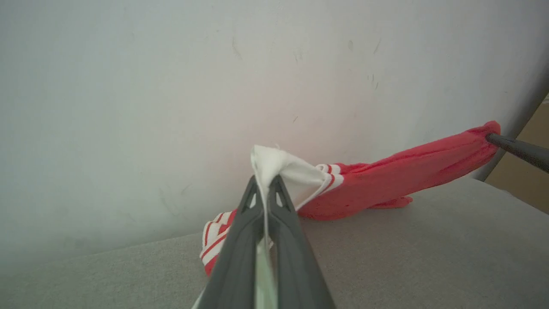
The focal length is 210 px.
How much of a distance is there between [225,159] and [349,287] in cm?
25.5

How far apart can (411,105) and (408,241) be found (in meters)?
0.311

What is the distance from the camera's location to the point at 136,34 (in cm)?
24.4

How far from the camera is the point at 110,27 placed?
232mm

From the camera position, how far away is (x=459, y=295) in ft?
0.742

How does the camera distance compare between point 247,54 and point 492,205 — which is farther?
point 492,205

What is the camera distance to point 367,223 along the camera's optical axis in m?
0.333

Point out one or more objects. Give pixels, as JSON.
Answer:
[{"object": "garment", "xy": [399, 171]}]

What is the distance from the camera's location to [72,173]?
295 millimetres

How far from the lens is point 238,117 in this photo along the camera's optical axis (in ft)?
1.117

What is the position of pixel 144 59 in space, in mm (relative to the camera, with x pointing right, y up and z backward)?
(-158, 110, -259)

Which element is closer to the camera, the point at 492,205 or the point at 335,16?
the point at 335,16

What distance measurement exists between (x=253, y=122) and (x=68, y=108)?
0.794 ft

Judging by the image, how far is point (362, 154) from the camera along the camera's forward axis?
0.492 meters

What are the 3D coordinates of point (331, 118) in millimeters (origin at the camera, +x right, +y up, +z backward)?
(113, 58, -407)

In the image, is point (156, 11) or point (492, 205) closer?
point (156, 11)

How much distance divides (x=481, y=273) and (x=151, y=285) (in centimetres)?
39.9

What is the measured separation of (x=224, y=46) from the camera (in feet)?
0.929
